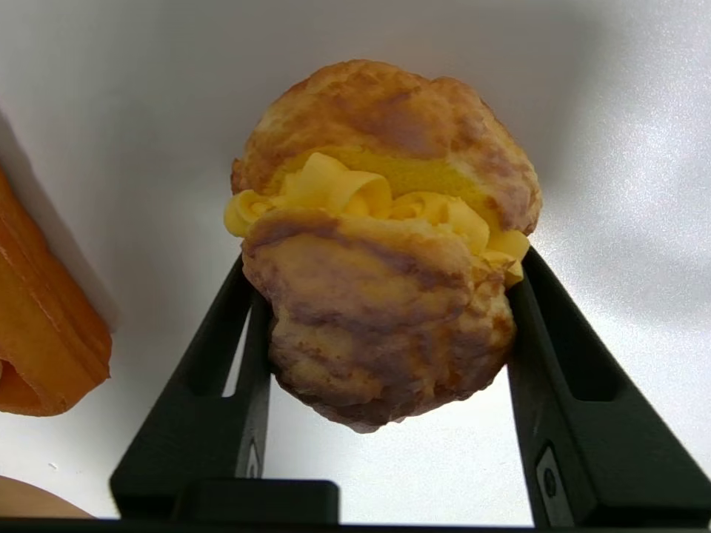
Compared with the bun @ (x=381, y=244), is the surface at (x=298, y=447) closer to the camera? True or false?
false
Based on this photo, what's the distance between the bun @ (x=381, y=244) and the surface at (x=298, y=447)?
14.8 cm
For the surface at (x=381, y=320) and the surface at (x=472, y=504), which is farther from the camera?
the surface at (x=472, y=504)
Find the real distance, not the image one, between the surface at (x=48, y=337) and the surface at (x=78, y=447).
11.1 cm
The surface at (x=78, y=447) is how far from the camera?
21.6 cm
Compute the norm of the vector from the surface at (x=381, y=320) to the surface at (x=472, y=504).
17.7 cm
